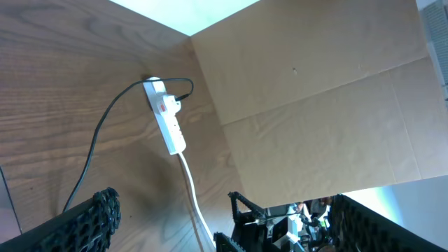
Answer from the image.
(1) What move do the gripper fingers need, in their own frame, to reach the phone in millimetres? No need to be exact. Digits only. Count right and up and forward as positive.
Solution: [-247, -149, +113]
